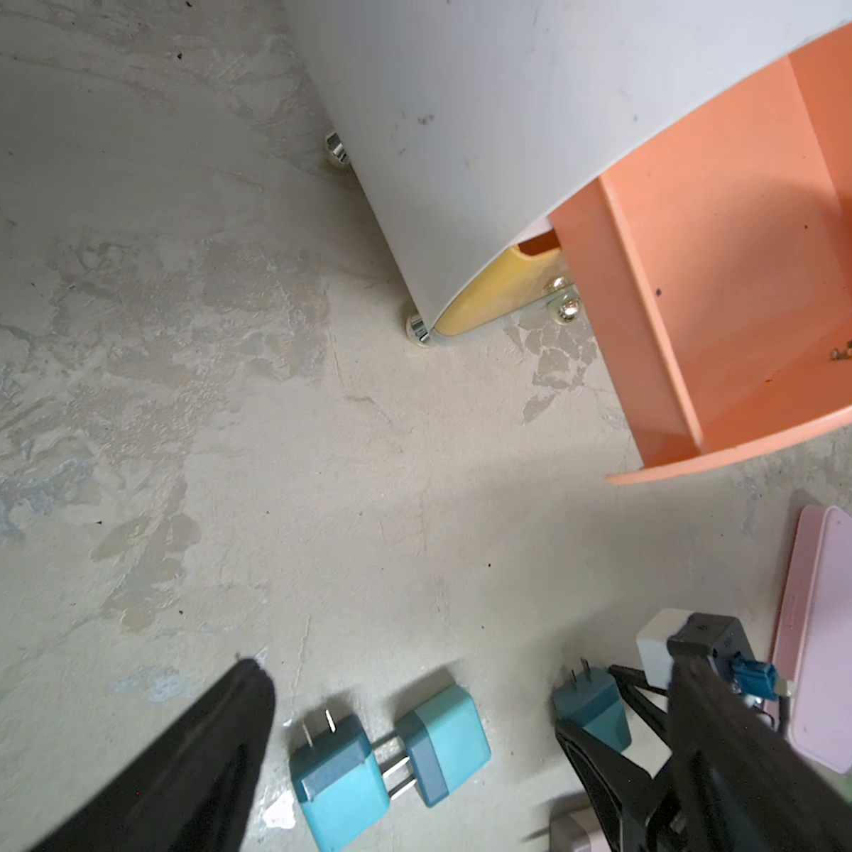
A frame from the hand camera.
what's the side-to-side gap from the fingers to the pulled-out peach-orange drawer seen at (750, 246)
Right 12.2 cm
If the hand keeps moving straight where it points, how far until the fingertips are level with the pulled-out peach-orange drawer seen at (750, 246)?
Around 15.7 cm
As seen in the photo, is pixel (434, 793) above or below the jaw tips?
Below
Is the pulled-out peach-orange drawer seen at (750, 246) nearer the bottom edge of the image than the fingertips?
No
